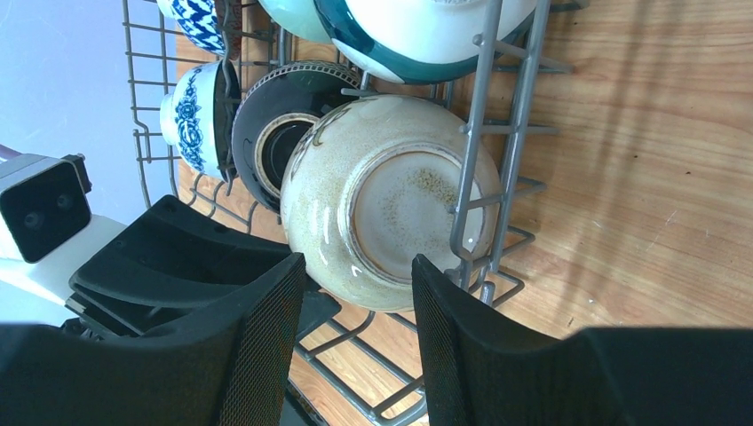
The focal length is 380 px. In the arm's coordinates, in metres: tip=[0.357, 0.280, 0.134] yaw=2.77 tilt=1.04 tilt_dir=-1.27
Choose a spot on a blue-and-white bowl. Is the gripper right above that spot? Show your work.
Blue-and-white bowl: at (194, 115)
Going straight down, the gripper lands at: (394, 252)
Offset right in the image ≈ -0.234 m
Offset up in the image ≈ 0.077 m
Image right, in the arm's axes = (cos(yaw), sin(yaw)) = (cos(2.77), sin(2.77)) = (-0.932, 0.363)
Image up, in the arm's axes = (-sin(yaw), cos(yaw)) = (-0.363, -0.932)
Move = offset right × image right + offset up × image up = -0.234 × (-0.932, 0.363) + 0.077 × (-0.363, -0.932) = (0.190, -0.157) m
Target = tip + move = (0.357, 0.280) + (0.190, -0.157) = (0.547, 0.123) m
Distance to move = √(0.190² + (-0.157)²) = 0.246 m
Lined up (within 0.02 m)? 0.246 ≥ 0.02, so no
